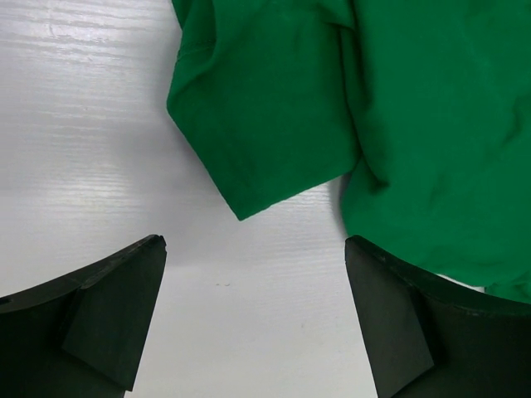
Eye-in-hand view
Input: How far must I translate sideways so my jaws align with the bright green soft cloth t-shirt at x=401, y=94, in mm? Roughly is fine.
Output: right: 87
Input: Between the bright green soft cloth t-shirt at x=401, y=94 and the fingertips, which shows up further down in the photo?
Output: the fingertips
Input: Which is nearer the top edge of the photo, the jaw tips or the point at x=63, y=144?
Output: the point at x=63, y=144
